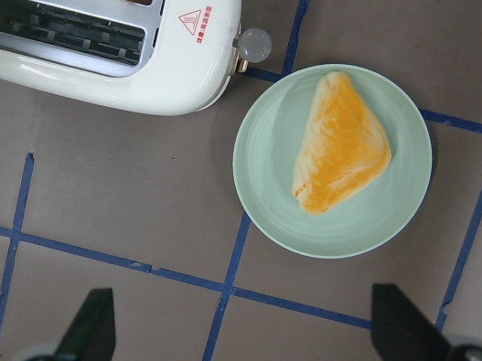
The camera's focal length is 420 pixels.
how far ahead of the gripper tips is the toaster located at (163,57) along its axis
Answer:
0.138m.
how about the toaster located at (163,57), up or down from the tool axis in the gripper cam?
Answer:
Up.
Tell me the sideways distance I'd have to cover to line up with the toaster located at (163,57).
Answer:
Left: 0.043m.
